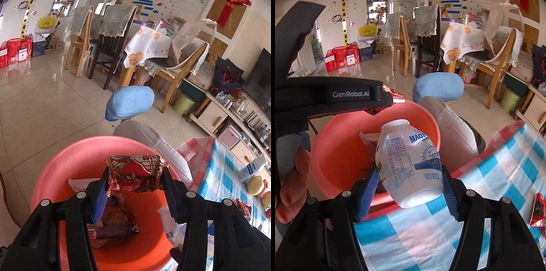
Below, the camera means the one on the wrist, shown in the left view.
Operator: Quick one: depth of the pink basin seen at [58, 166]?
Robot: About 152 mm.
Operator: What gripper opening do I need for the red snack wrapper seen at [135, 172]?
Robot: About 44 mm.
